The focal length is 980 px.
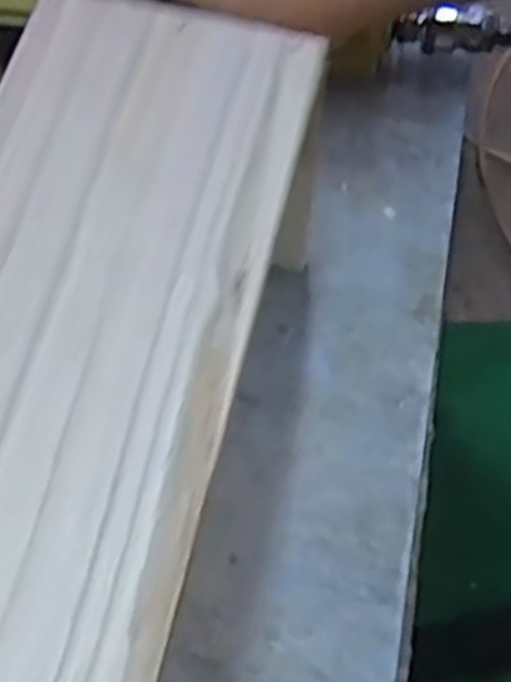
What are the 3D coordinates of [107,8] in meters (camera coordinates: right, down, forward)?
(-0.045, -0.102, 0.299)

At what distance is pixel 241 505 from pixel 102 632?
7.30 inches

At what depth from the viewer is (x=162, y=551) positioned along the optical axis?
0.237 metres

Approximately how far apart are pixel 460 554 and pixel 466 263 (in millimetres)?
680

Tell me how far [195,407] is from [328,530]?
0.168 m

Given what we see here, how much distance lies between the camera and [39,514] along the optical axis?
24.0cm

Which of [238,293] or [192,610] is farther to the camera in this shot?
[192,610]

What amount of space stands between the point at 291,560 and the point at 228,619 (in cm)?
3.2

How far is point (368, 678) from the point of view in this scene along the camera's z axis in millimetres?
382

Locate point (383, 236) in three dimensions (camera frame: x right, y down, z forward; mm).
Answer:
(58, -48, 442)

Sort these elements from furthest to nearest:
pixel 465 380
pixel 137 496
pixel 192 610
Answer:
1. pixel 465 380
2. pixel 192 610
3. pixel 137 496

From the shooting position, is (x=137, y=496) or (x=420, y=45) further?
(x=420, y=45)

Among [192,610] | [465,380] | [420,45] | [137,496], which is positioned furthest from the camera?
[465,380]

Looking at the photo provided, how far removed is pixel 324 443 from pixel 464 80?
193 millimetres

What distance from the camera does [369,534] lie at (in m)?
0.398

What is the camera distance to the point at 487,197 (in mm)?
1165

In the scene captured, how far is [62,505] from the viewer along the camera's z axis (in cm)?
24.1

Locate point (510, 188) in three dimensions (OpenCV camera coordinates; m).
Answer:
(0.310, -0.184, 1.165)

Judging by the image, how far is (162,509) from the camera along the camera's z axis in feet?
0.791

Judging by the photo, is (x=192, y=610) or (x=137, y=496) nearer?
(x=137, y=496)

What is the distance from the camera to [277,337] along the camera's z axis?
43.8cm

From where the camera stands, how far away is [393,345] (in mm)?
423

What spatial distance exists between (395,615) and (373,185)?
18.9 cm
